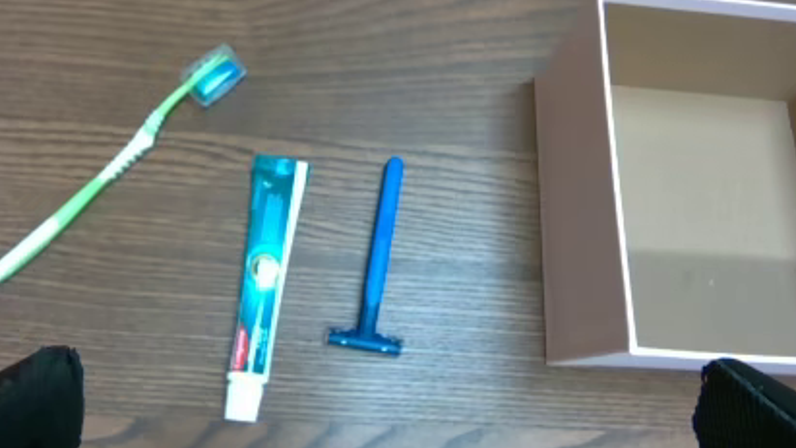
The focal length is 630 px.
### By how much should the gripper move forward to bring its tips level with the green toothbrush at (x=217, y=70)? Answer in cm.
29.8 cm

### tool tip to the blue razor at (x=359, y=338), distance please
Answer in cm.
25.5 cm

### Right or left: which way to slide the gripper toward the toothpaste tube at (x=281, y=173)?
Left

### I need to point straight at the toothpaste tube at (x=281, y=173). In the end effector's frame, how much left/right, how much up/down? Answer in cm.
6.6 cm to the left, 10.0 cm down

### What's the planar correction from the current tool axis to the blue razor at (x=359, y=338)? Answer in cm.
1.8 cm to the left, 16.6 cm down

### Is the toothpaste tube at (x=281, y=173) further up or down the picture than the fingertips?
Up

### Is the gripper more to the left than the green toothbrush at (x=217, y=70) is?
No

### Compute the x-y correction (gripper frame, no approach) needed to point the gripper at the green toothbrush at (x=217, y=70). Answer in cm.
10.7 cm to the left, 5.0 cm down

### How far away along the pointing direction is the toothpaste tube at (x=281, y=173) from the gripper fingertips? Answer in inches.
10.2 in

